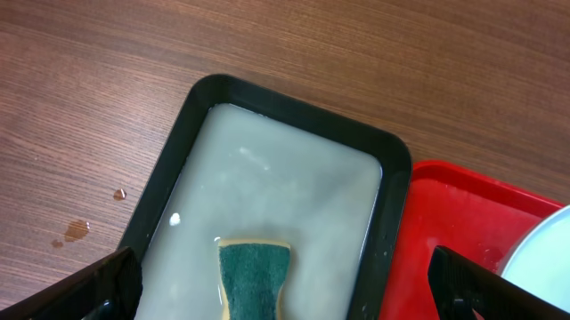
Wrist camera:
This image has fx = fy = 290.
Compared with the jaws, is the green sponge on the left or the right?
A) left B) right
A
How far left/right must the TCP travel to sit in line with the wet small tray at 469,213?
A) left 6.8 inches B) right 6.8 inches
B
Please tell me the depth of the green sponge as seen from the camera.
A) 8.3 inches B) 5.7 inches
A
Distance of the wet small tray at 469,213 from the lens?
A) 10.5 inches B) 20.8 inches
A
